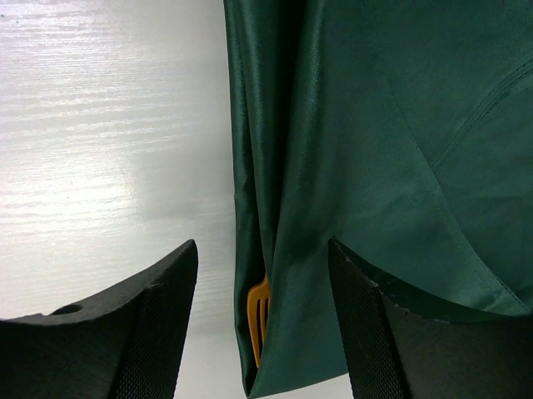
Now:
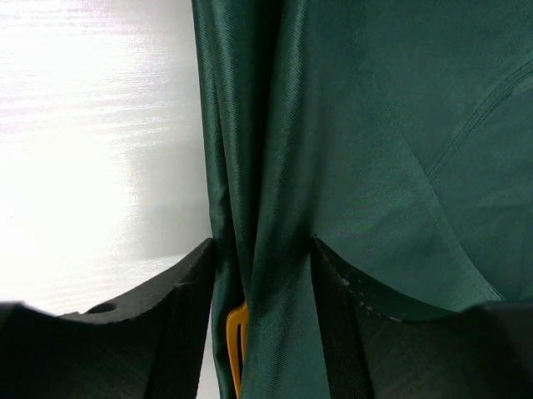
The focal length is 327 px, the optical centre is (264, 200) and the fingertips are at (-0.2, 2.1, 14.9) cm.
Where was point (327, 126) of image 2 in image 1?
[343, 121]
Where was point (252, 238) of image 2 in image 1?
[275, 219]
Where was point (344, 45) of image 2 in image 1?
[358, 49]
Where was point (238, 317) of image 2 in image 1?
[258, 293]
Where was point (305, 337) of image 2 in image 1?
[323, 314]
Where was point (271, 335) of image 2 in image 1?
[291, 310]
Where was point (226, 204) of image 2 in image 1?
[250, 188]
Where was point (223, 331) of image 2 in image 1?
[244, 305]
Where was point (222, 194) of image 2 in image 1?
[247, 180]
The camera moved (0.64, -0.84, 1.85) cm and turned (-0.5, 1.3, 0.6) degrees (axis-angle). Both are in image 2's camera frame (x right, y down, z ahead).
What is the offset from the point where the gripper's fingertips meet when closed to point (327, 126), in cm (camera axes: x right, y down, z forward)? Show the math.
Match in image 1: (343, 121)
Lens distortion: small
With the camera's turn undone = (343, 121) rotated by (0.5, -1.3, -0.6) degrees = (335, 118)
Shift in x = 335 - 327 = 8 px, too small to triangulate
Estimated depth ≈ 13.6 cm
Right of the camera = (x - centre x) × depth / focal length = (327 - 264) × 13.6 / 327 = 2.6 cm
Down from the camera = (y - centre y) × depth / focal length = (126 - 200) × 13.6 / 327 = -3.1 cm
Offset = (right, down, depth) - fingertips = (2.6, -3.1, 13.6) - (-0.2, 2.1, 14.9) = (2.8, -5.2, -1.3) cm
Between the fingers? no
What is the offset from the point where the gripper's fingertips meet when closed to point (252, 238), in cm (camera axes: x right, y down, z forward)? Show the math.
Match in image 1: (275, 219)
Lens distortion: small
With the camera's turn undone = (275, 219) rotated by (0.5, -1.3, -0.6) degrees = (268, 216)
Shift in y = 216 - 238 = -22 px
Pixels from centre = 216 - 200 = 16 px
Depth = (focal length × move down - pixels from centre × move ahead) / shift = (327 × (-0.84) - 16 × 1.85) / (-22) = (-274.68 - 29.6) / (-22) = -304.28 / (-22) = 13.8 cm
Right of the camera = (x - centre x) × depth / focal length = (252 - 264) × 13.8 / 327 = -0.5 cm
Down from the camera = (y - centre y) × depth / focal length = (238 - 200) × 13.8 / 327 = 1.6 cm
Offset = (right, down, depth) - fingertips = (-0.5, 1.6, 13.8) - (-0.2, 2.1, 14.9) = (-0.3, -0.5, -1.1) cm
Between the fingers? maybe
